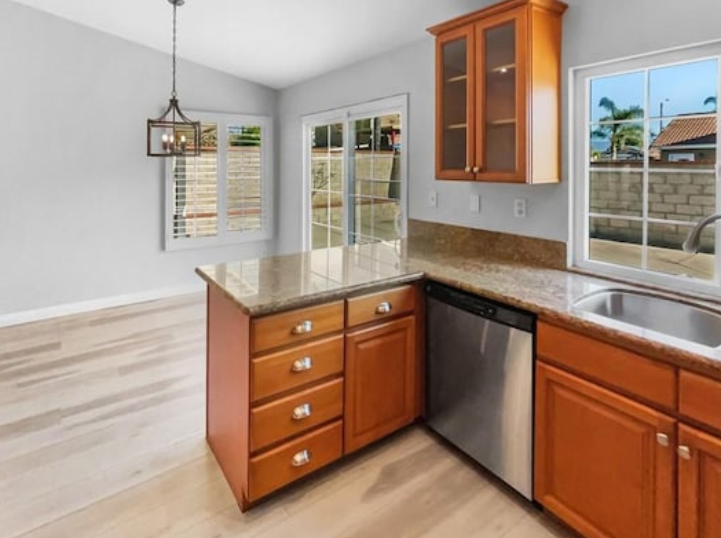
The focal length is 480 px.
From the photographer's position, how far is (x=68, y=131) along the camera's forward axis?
14.0 feet

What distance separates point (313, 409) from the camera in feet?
6.83

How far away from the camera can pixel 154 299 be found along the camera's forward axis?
16.2 ft

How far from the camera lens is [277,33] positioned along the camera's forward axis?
12.1 ft

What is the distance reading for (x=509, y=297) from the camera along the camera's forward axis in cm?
199

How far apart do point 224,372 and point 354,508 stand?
2.61ft

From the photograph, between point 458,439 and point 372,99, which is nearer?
point 458,439

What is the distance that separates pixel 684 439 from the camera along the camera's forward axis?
149 centimetres

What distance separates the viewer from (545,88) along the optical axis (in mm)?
2394

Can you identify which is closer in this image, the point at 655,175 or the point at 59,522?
the point at 59,522

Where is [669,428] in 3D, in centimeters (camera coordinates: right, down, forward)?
(94, 49, 153)

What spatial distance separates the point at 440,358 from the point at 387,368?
271mm

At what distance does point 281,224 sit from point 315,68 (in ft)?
6.23

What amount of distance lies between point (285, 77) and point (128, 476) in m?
3.99

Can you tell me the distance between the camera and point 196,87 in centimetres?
491

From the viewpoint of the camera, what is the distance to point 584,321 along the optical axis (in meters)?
1.72

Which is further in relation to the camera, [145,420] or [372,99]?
[372,99]

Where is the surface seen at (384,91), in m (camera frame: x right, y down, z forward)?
(0.18, -1.38, 3.72)

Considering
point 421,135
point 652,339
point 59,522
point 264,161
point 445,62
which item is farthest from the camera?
point 264,161

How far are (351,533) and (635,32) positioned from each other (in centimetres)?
246

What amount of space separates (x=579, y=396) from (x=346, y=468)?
1098mm

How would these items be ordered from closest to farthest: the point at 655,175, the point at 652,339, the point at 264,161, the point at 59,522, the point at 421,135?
the point at 652,339, the point at 59,522, the point at 655,175, the point at 421,135, the point at 264,161

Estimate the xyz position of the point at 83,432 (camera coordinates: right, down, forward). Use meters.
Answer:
(-1.48, 0.87, 2.51)
